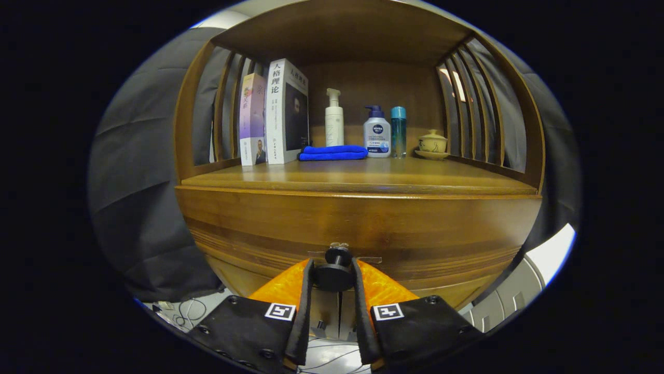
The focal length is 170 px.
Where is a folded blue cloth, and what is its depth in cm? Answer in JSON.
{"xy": [333, 152], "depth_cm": 32.7}
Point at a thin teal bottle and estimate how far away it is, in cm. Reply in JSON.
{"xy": [398, 131], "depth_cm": 35.2}
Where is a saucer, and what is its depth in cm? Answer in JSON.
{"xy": [432, 156], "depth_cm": 34.9}
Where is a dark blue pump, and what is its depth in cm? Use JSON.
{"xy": [377, 132], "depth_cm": 34.3}
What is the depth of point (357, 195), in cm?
14.0
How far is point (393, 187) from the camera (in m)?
0.140
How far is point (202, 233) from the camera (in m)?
0.199
